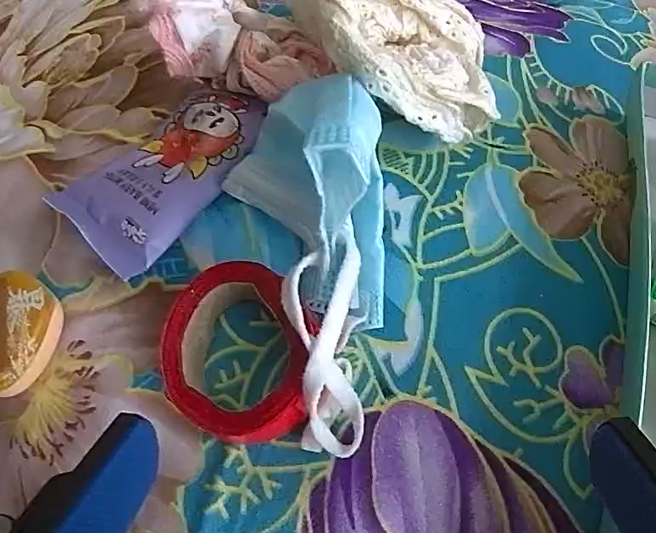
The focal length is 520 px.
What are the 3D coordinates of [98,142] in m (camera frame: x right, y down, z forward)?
(-0.113, -0.060, 0.233)

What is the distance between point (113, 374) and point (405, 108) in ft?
0.449

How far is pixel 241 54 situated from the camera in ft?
0.644

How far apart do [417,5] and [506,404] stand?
150 mm

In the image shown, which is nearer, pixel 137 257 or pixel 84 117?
pixel 137 257

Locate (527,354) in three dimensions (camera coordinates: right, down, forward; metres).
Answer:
(0.065, 0.029, 0.160)

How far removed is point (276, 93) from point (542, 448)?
0.525ft

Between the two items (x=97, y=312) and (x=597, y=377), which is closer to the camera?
(x=597, y=377)

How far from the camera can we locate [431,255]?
0.183 m

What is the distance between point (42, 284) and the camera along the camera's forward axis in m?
0.184

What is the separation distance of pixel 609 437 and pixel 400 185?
128mm

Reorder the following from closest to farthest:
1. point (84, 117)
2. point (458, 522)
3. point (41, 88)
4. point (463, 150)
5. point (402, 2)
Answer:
point (458, 522)
point (402, 2)
point (463, 150)
point (84, 117)
point (41, 88)

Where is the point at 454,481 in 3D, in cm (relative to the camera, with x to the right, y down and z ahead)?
(3.7, 6.5, 14.5)

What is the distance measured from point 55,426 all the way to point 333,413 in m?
0.104

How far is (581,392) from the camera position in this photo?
0.151 metres

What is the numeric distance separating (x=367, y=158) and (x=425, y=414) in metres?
0.081

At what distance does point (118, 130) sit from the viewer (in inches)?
9.23

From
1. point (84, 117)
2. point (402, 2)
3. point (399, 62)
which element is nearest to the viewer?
point (399, 62)

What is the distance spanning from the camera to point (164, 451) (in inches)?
6.26

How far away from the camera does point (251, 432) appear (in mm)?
144

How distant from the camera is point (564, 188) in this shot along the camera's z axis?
0.190m

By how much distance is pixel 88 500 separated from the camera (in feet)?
0.266
